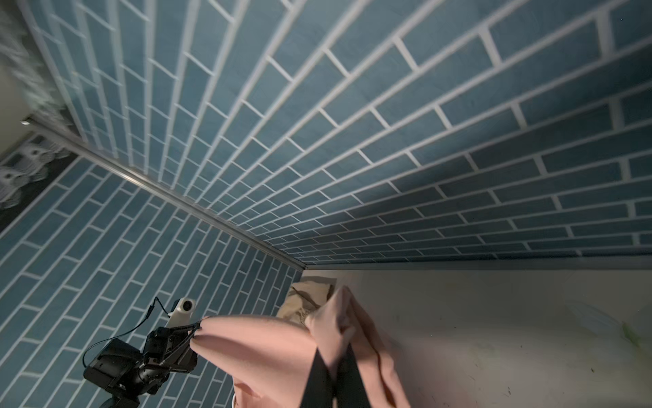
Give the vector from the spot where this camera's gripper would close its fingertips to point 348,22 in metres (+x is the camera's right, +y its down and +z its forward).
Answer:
(0.017, -0.216, 0.120)

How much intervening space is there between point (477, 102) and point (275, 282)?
0.93m

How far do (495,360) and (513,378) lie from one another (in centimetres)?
3.1

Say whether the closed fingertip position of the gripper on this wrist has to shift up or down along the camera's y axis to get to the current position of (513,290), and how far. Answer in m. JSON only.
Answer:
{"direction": "down", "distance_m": 0.088}

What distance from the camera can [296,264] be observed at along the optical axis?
103.6 cm

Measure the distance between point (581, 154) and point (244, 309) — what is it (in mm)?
978

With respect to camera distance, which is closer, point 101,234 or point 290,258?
point 101,234

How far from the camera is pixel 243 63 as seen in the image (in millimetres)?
287

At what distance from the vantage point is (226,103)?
356mm

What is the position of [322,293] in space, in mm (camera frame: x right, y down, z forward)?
(-32, 272, 819)

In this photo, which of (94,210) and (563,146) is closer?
(563,146)

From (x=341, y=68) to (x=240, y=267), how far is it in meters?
0.83

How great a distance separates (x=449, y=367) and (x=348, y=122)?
47.1 centimetres

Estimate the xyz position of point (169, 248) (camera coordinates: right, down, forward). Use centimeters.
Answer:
(-54.5, 11.4, 76.9)

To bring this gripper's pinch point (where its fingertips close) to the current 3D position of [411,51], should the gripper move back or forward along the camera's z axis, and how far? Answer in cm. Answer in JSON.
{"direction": "forward", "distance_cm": 12.5}

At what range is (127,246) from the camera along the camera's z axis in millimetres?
703

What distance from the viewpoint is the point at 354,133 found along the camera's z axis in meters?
0.33

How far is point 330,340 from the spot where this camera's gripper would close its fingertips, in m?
0.009

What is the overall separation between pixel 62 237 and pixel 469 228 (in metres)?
1.01

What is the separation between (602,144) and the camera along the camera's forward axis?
23.3 cm

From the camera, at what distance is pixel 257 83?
30.5cm

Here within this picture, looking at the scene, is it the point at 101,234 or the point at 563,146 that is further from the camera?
the point at 101,234

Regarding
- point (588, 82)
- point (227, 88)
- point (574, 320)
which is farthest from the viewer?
point (574, 320)

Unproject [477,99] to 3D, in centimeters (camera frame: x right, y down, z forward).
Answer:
(15.3, -11.0, 24.0)

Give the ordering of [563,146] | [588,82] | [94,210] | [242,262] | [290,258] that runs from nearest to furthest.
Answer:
[588,82] → [563,146] → [94,210] → [242,262] → [290,258]

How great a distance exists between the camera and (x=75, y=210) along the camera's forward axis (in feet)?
2.13

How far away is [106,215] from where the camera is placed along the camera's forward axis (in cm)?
68.6
